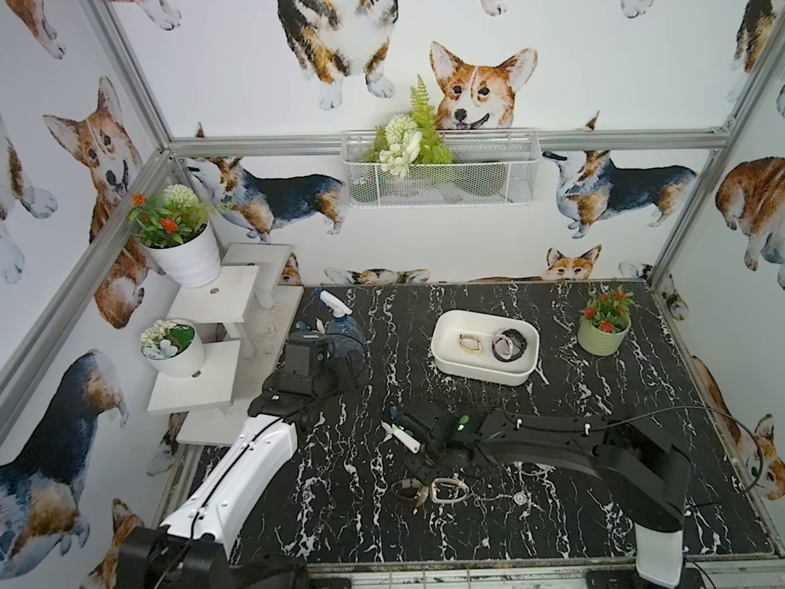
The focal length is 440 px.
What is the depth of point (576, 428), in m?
0.538
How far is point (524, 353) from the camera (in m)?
1.077
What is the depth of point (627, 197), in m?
1.086
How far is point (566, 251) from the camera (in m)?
1.217
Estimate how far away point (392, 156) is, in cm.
82.5
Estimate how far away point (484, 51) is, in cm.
83.9
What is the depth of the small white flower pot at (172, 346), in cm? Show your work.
Edge pixels: (172, 318), (172, 375)
Actual span ≈ 10.9 cm
Apparent span = 375 − 318 = 57 px
Depth = focal length × actual span ÷ apparent span = 440 × 10.9 ÷ 57 = 84.1 cm
